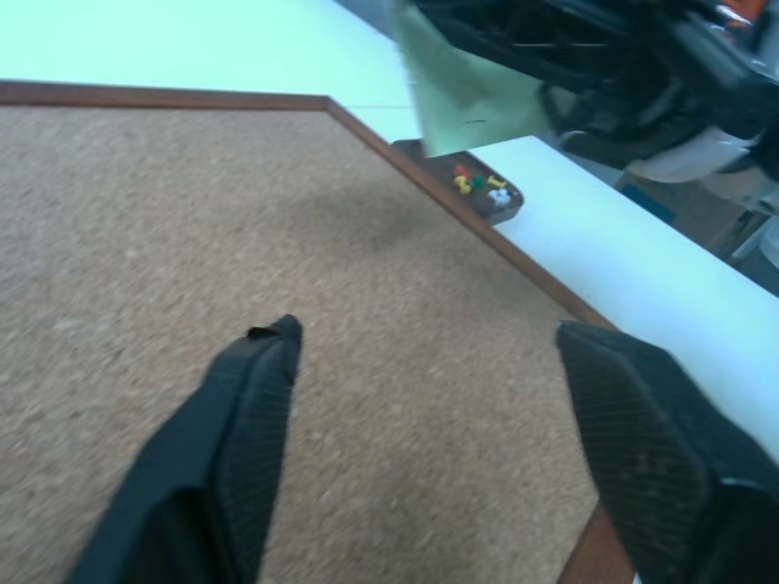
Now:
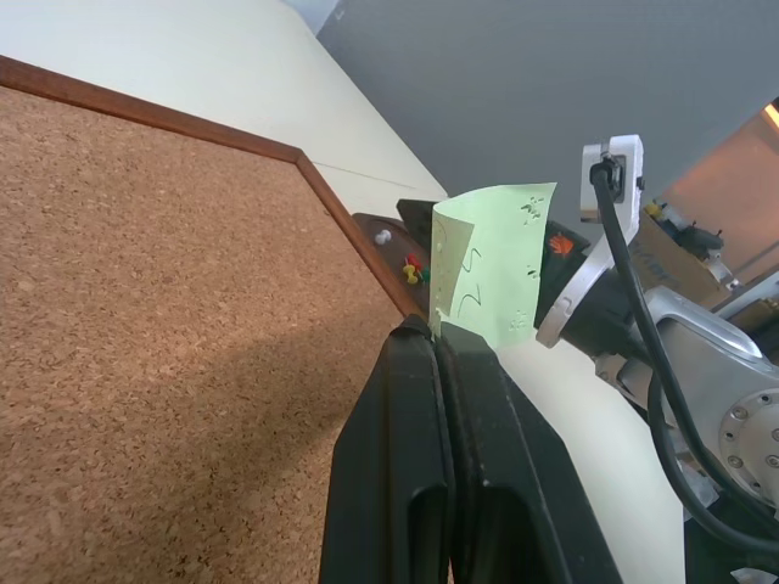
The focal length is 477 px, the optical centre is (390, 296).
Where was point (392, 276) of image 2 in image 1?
[443, 190]
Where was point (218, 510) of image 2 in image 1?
[327, 396]
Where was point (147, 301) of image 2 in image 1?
[226, 248]
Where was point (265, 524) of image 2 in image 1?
[370, 403]
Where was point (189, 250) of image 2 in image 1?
[250, 203]
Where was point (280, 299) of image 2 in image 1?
[340, 228]
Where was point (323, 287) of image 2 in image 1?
[377, 211]
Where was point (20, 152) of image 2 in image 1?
[94, 156]
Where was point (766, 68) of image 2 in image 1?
out of view
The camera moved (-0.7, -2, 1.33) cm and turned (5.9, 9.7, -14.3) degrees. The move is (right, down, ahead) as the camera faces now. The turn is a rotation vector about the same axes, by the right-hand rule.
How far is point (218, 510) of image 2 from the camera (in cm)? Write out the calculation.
Match in image 1: (327, 396)
Lens distortion: small
With the camera's turn undone = (327, 396) rotated by (-5.9, -9.7, 14.3) degrees = (209, 423)
Shift in y = 423 - 510 = -87 px
Pixels from centre = 423 - 296 = 127 px
Depth = (focal length * move down - pixels from centre * move ahead) / shift = (477 * (-2) - 127 * 1.33) / (-87) = (-954 - 168.91) / (-87) = -1122.91 / (-87) = 12.9 cm
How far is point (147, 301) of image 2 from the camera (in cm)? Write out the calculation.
Match in image 1: (226, 248)
Lens distortion: small
With the camera's turn undone = (226, 248) rotated by (-5.9, -9.7, 14.3) degrees = (145, 243)
Shift in y = 243 - 301 = -58 px
Pixels from centre = 243 - 296 = -53 px
Depth = (focal length * move down - pixels from centre * move ahead) / shift = (477 * (-2) - (-53) * 1.33) / (-58) = (-954 - (-70.49)) / (-58) = -883.51 / (-58) = 15.2 cm
